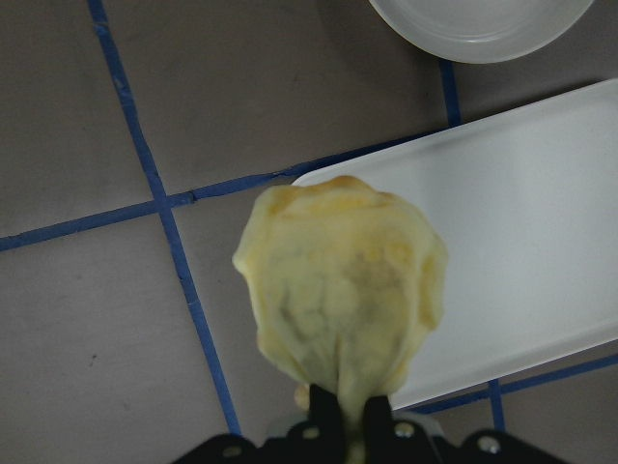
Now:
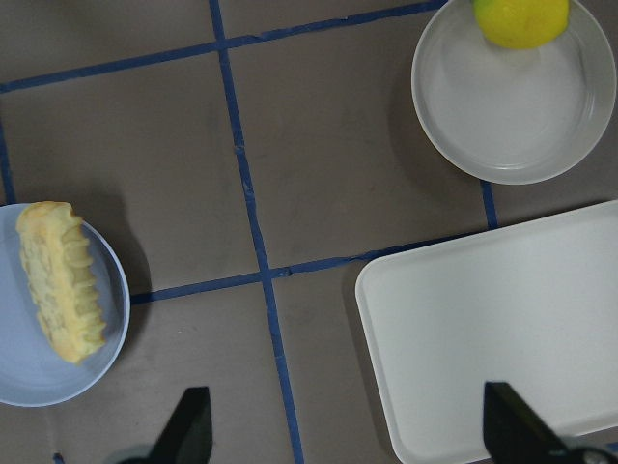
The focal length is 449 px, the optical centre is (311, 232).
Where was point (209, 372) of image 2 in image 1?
[106, 328]
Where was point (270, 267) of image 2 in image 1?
[168, 193]
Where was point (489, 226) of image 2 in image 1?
[449, 123]
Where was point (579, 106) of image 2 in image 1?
out of view
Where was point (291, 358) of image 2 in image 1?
[207, 303]
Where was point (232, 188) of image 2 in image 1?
[99, 86]
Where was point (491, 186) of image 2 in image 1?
[454, 66]
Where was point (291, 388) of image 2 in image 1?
[211, 337]
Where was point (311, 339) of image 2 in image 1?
[231, 280]
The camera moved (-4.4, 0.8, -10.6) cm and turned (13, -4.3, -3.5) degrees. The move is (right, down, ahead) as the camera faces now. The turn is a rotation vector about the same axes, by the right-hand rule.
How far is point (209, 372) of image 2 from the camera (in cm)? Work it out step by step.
Same point in image 1: (106, 328)
Lens distortion: small
With the camera's turn undone = (106, 328) rotated by (-13, 4.3, 3.5) degrees = (123, 424)
Shift in x = 123 - 209 = -86 px
Pixels from centre = 123 - 311 = -188 px
Depth = (focal length * move right - pixels from centre * move ahead) / shift = (449 * (-4.4) - (-188) * (-10.6)) / (-86) = (-1975.6 - 1992.8) / (-86) = -3968.4 / (-86) = 46.1 cm
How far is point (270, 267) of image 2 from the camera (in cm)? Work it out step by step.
Same point in image 1: (168, 193)
Lens distortion: small
With the camera's turn undone = (168, 193) rotated by (-13, 4.3, 3.5) degrees = (203, 288)
Shift in x = 203 - 270 = -67 px
Pixels from centre = 203 - 311 = -108 px
Depth = (focal length * move right - pixels from centre * move ahead) / shift = (449 * (-4.4) - (-108) * (-10.6)) / (-67) = (-1975.6 - 1144.8) / (-67) = -3120.4 / (-67) = 46.6 cm
